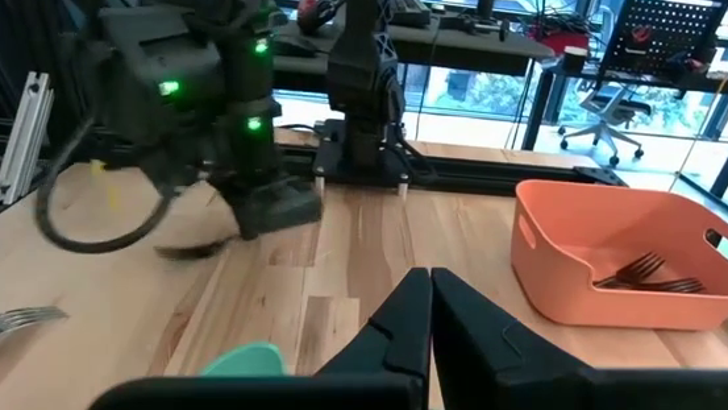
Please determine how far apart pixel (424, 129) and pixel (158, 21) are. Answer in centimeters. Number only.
303.2
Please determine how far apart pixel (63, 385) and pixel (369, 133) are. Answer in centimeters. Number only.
39.2
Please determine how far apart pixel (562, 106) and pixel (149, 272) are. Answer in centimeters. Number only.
357.1
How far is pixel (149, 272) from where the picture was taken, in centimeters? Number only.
38.5
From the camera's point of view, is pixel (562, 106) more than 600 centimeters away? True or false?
False
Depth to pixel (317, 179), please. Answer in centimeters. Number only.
54.5
